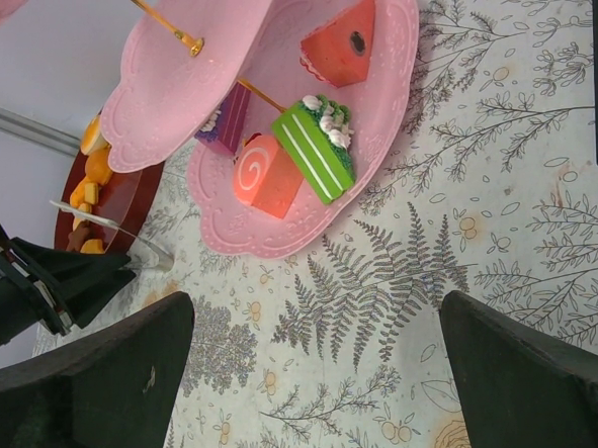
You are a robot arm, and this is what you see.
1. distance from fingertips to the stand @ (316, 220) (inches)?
7 in away.
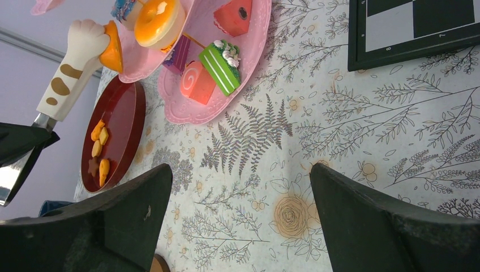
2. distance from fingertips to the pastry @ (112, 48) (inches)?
10 in away.
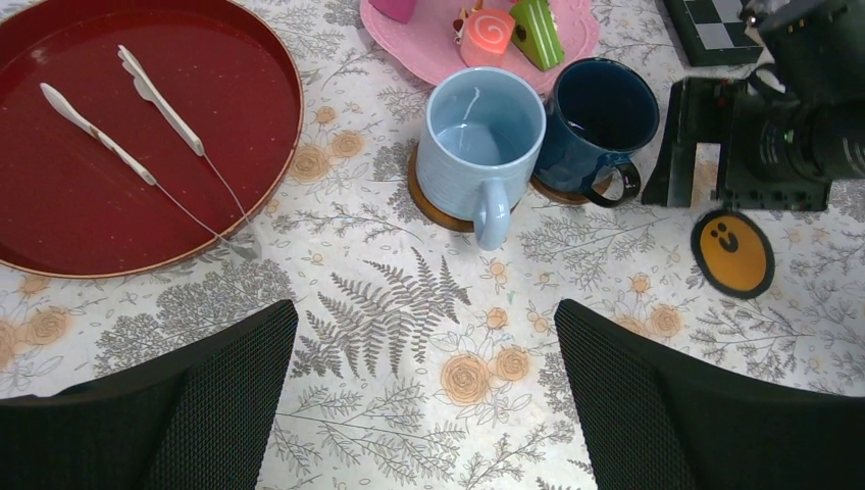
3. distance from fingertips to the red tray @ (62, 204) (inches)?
15 in away.
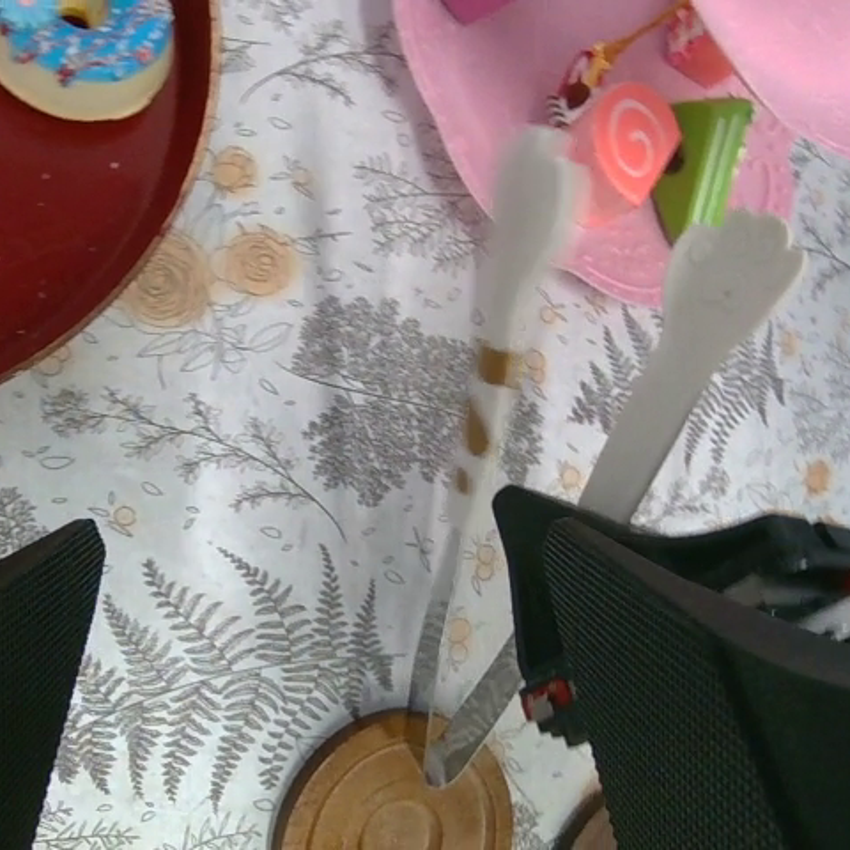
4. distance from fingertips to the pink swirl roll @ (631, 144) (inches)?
11 in away.
